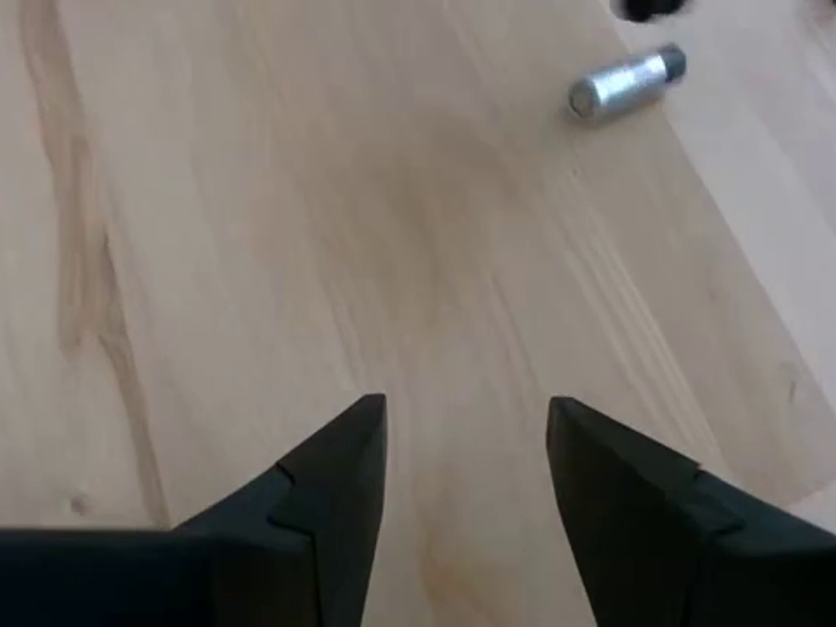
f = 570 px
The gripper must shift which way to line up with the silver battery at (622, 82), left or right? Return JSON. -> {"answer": "right"}
